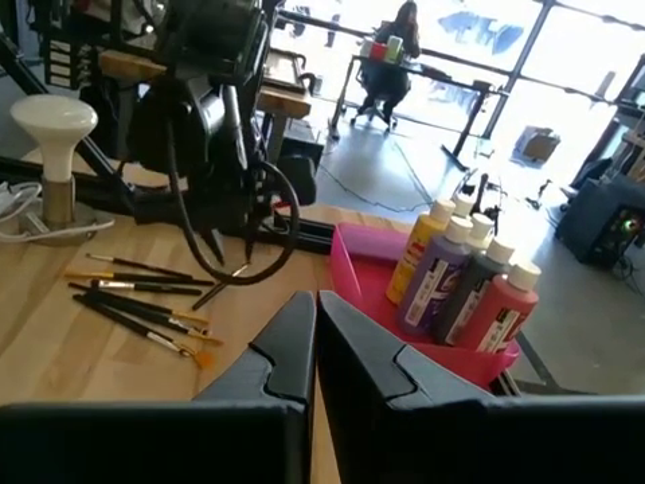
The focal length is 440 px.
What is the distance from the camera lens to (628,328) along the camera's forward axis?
8.488 feet

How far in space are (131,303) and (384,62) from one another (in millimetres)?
4094

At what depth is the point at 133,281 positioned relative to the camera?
521mm

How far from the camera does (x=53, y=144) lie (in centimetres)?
49.1

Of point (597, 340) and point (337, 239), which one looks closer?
point (337, 239)

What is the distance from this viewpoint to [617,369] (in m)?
2.217

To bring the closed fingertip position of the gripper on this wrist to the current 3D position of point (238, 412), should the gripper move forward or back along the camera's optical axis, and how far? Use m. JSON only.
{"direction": "back", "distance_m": 0.075}

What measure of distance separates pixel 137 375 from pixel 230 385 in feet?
1.331

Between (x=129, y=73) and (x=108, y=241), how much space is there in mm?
1132

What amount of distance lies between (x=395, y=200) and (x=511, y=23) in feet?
7.665

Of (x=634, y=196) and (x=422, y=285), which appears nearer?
(x=422, y=285)

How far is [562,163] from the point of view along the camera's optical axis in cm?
434.1

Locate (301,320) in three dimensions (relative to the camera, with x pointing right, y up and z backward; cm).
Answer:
(-0.4, -1.5, -8.6)

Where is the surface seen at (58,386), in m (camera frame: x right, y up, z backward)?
(-0.242, -0.132, -0.378)

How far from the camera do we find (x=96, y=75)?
1495 millimetres

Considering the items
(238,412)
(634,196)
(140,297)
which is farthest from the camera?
(634,196)

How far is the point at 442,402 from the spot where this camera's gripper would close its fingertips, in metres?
0.053

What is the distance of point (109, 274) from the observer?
51.7 centimetres

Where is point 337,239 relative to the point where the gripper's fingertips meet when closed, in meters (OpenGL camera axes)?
(0.020, 0.021, -0.533)

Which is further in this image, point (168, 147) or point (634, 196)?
point (634, 196)

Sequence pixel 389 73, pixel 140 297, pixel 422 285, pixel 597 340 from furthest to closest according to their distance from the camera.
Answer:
1. pixel 389 73
2. pixel 597 340
3. pixel 422 285
4. pixel 140 297

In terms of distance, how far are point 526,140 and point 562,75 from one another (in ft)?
2.114

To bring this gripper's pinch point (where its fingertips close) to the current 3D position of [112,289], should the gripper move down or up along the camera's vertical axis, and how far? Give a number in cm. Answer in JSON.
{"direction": "down", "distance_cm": 4.0}

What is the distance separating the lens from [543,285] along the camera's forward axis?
2781mm

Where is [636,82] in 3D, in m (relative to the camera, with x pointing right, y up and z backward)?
(2.500, 1.277, -3.701)

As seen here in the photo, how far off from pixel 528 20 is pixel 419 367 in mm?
4949

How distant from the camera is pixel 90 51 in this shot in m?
1.457
